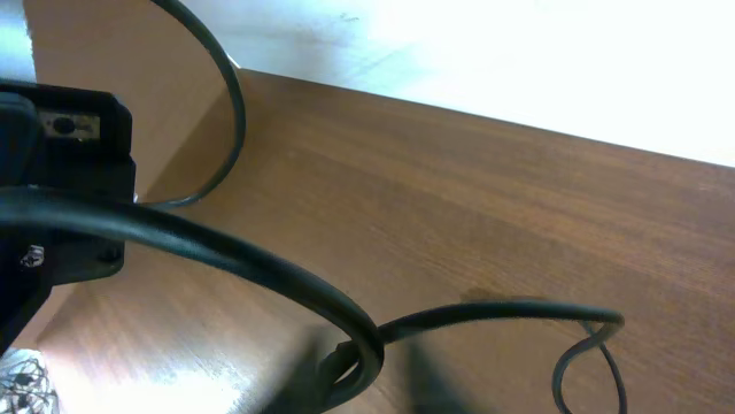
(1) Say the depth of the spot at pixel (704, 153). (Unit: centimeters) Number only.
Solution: 40.9
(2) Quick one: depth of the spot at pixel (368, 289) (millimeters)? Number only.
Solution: 530
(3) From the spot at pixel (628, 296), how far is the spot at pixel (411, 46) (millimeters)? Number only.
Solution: 408
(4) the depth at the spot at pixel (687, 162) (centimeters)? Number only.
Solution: 42.5
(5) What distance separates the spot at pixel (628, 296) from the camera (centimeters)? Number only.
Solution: 39.2
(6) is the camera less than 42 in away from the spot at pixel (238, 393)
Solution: yes
